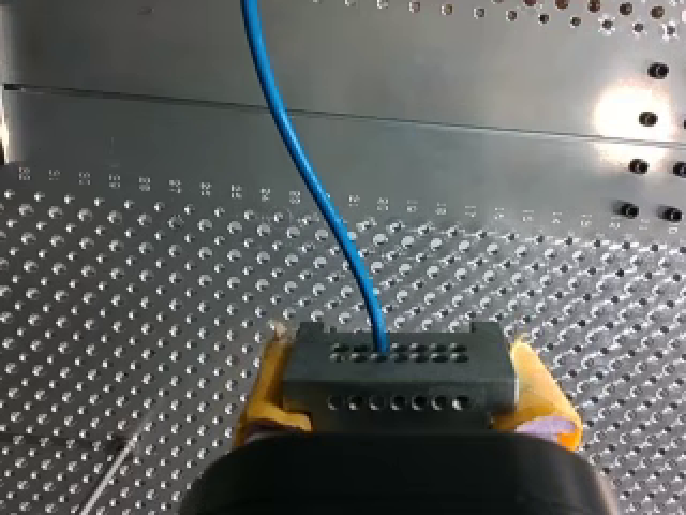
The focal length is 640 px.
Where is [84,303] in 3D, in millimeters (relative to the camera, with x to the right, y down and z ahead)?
(-182, 33, 472)

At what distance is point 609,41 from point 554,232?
126 mm

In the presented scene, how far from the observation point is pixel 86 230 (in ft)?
1.498

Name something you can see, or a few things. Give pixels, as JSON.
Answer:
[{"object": "grey connector", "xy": [399, 376]}, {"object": "blue cable", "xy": [301, 162]}]

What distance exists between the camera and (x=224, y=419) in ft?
1.617

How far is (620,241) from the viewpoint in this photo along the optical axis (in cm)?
43.6

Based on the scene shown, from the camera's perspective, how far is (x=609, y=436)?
0.479 m

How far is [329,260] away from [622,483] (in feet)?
0.953

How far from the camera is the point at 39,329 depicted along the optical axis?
0.479 metres

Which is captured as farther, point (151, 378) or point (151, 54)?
point (151, 378)

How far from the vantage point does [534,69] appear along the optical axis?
0.407 meters

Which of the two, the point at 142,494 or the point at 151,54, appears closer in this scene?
the point at 151,54

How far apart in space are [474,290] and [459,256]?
0.094ft

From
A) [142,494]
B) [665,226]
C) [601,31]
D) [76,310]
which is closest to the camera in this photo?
[601,31]

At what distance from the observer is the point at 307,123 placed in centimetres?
42.6

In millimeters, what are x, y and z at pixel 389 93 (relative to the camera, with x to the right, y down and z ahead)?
(30, -106, 418)

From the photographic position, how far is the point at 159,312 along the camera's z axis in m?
0.471

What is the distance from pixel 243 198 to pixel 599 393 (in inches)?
11.65
